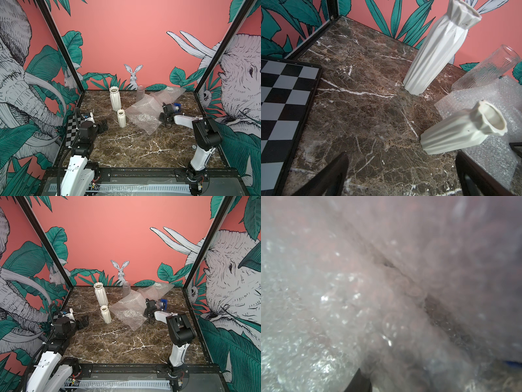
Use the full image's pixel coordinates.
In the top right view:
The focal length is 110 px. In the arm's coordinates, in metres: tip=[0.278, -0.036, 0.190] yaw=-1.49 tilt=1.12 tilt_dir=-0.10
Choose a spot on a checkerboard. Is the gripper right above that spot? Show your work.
Checkerboard: pixel (273, 95)
Going straight down, the gripper lands at: (371, 170)
Error right in the image: about -0.210 m
Error up in the image: about 0.111 m
Image right, in the arm's axes = (cos(yaw), sin(yaw)) = (cos(-1.49), sin(-1.49)) = (0.081, -0.997)
Image up, in the arm's axes = (-sin(yaw), cos(yaw)) = (0.997, 0.081)
Move = error right * image right + error up * image up = -0.210 * (0.081, -0.997) + 0.111 * (0.997, 0.081) = (0.094, 0.218) m
Target = tip + move = (0.278, -0.036) + (0.094, 0.218) = (0.372, 0.182) m
Distance to move = sqrt(0.094^2 + 0.218^2) = 0.237 m
Lined up (within 0.02 m)? 0.237 >= 0.02, so no
